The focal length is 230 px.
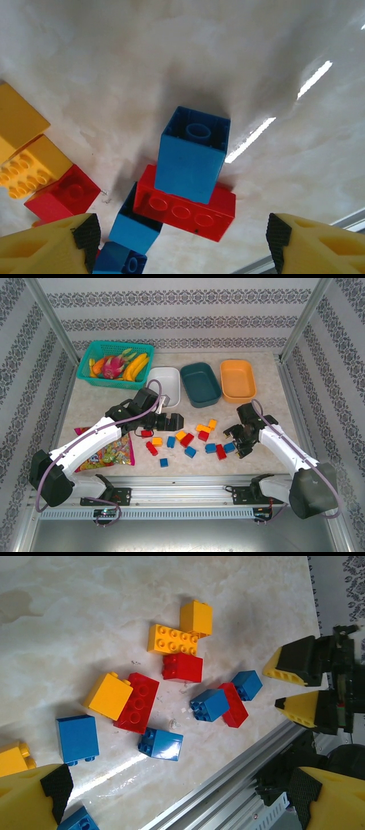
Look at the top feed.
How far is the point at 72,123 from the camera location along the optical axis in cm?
15.7

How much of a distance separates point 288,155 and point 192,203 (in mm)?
64

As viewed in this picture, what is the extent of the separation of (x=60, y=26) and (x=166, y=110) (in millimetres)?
73

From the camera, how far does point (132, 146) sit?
0.511 feet

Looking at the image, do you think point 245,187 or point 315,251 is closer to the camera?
point 315,251

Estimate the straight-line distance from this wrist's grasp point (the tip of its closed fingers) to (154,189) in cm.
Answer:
4.8

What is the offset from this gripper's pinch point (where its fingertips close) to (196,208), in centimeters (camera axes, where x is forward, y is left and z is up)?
(4.7, -0.8, -0.8)

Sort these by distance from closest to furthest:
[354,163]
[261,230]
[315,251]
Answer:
[315,251], [354,163], [261,230]

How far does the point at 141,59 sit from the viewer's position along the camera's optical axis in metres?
0.120

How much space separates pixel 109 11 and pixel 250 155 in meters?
0.110

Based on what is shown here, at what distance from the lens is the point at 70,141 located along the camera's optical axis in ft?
0.548

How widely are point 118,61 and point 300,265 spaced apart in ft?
0.401

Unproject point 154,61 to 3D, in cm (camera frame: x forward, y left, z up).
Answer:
(11.9, 1.5, 4.1)

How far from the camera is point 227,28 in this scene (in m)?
0.102

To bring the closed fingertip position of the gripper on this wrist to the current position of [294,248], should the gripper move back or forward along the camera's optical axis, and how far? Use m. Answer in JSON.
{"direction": "back", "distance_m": 0.020}

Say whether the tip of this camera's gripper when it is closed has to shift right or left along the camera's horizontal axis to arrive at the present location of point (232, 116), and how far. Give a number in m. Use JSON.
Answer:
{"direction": "right", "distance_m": 0.027}

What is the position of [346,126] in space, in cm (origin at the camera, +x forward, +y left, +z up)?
(11.4, -8.4, 0.7)

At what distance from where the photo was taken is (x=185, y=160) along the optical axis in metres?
0.110

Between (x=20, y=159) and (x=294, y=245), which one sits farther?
(x=20, y=159)

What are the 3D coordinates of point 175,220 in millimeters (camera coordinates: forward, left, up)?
(152, 5, -55)

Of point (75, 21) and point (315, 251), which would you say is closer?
point (315, 251)

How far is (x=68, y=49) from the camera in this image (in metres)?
0.126

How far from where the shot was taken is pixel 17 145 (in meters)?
0.140

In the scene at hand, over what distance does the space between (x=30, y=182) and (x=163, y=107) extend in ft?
0.402

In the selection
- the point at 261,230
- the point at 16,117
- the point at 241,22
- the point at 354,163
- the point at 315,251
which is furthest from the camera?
the point at 261,230

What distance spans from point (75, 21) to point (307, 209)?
0.594ft

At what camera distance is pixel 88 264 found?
84 millimetres
